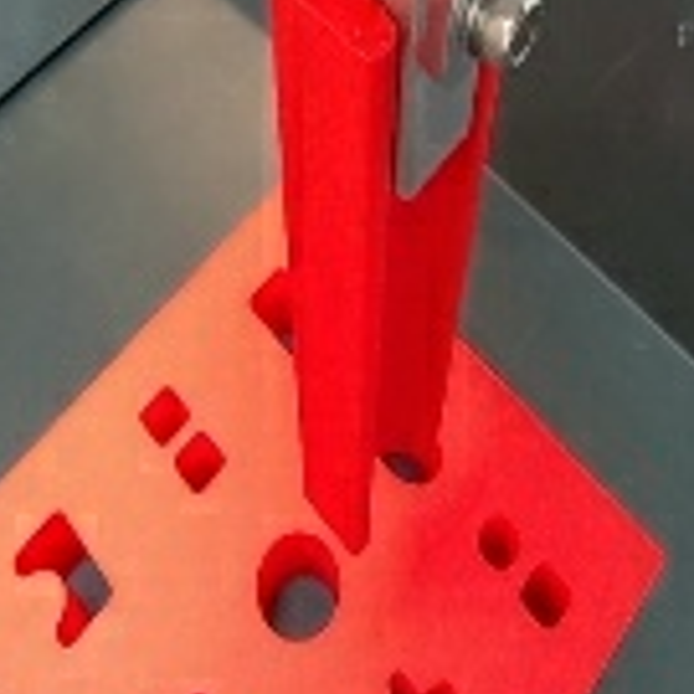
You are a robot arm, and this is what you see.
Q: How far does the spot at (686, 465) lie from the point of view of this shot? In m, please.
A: 0.419m
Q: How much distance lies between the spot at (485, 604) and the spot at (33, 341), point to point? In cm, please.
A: 26.5cm
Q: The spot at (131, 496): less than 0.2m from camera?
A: No
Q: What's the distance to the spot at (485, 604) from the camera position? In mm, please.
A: 344mm
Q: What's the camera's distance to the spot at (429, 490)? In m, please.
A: 0.361m
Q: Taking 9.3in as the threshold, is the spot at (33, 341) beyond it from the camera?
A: Yes
